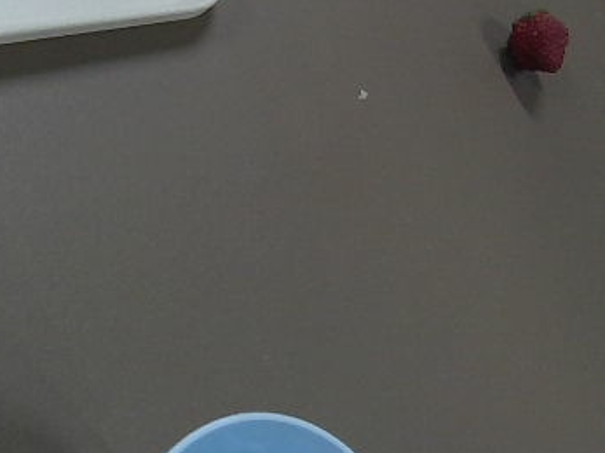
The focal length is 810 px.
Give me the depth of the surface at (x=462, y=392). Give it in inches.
Somewhere near 13.4in.
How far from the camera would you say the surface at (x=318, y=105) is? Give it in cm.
Roughly 36.3cm from the viewpoint.
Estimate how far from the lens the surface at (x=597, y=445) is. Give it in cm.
37.5cm or so.
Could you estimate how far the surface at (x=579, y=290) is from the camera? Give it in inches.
16.4in, roughly.
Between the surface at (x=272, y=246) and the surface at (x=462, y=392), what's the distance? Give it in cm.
10.2cm
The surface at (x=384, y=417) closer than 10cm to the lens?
No
